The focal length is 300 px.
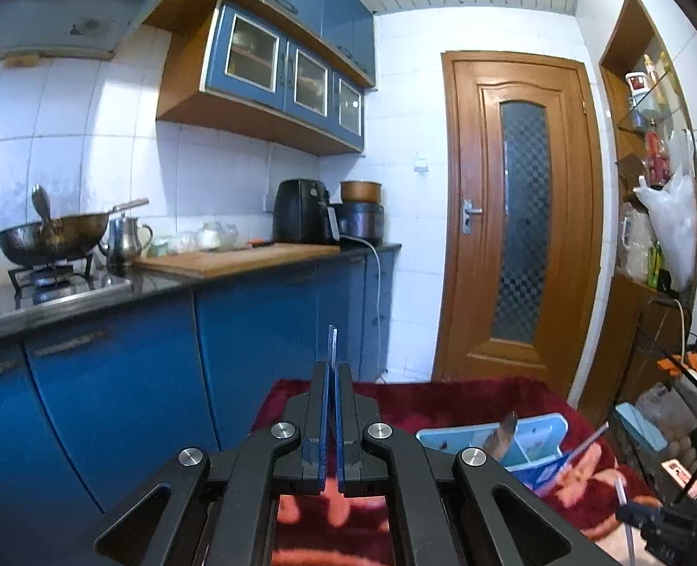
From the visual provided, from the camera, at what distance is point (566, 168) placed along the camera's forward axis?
3.735ft

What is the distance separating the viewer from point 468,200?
142.2cm

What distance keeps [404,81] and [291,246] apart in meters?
1.23

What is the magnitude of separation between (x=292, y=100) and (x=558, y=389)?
6.391 feet

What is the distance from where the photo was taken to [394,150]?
5.106ft

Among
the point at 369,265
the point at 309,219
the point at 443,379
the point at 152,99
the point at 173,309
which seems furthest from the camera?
the point at 443,379

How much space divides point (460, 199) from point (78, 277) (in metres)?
1.61

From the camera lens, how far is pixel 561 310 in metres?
1.27

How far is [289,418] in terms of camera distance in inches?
3.31

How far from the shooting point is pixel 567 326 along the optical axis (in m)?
1.26

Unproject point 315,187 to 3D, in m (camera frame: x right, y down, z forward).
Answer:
(-0.136, -0.406, 1.225)

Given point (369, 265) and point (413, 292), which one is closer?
point (369, 265)

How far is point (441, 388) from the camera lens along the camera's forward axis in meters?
0.54

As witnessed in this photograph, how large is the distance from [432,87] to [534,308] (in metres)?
1.33

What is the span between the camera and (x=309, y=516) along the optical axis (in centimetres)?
26.1

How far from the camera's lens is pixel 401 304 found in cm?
169.6

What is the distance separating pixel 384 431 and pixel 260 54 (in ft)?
3.96

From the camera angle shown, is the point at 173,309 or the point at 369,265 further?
the point at 369,265

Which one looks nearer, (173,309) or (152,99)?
(173,309)

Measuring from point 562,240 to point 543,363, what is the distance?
2.190ft

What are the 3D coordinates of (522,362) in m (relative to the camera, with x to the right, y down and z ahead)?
(0.970, 0.426, 1.409)

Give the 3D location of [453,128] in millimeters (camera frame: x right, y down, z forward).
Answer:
(565, -823, 1375)

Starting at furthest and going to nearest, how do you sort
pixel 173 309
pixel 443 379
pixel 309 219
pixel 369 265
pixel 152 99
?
pixel 443 379 > pixel 369 265 > pixel 309 219 > pixel 152 99 > pixel 173 309
